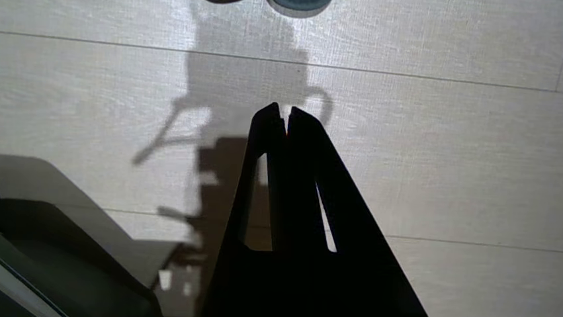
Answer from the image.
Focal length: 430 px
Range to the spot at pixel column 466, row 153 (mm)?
approximately 517 mm
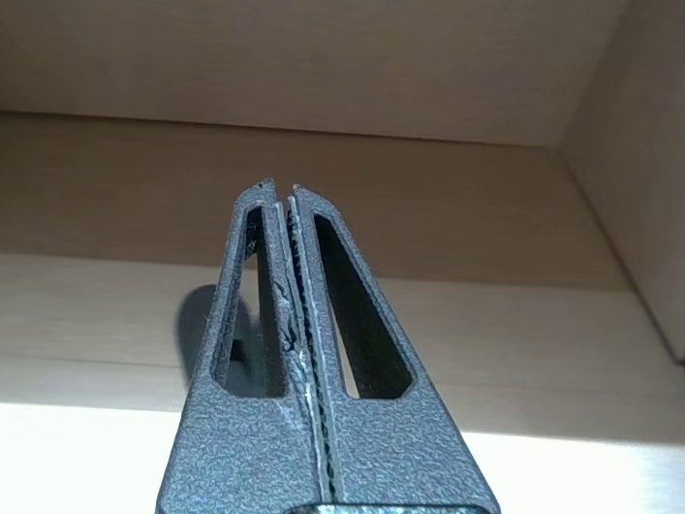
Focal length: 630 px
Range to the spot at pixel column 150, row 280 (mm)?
approximately 936 mm
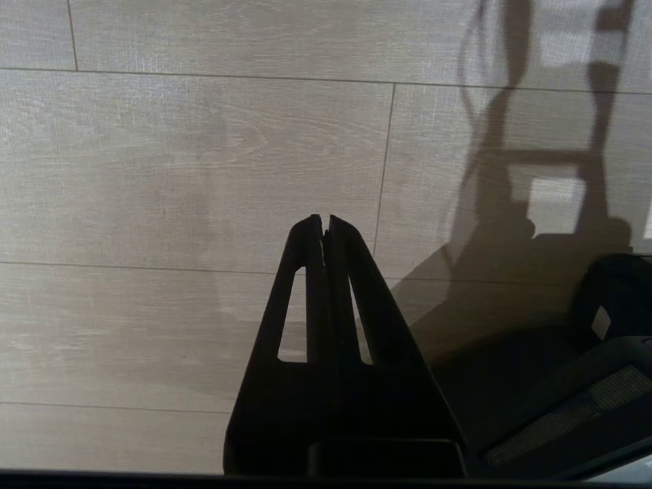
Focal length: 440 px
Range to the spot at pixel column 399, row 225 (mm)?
approximately 459 mm
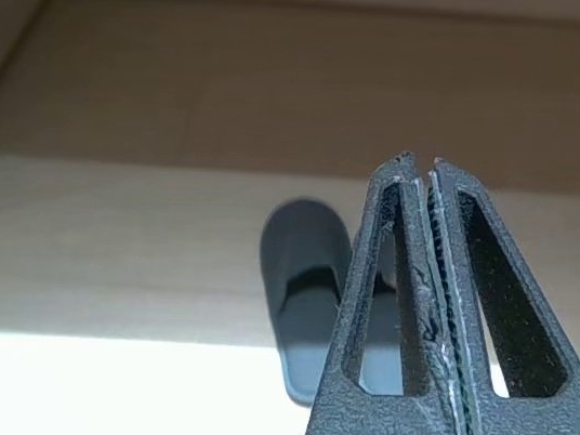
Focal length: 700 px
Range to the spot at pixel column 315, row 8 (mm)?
approximately 1180 mm
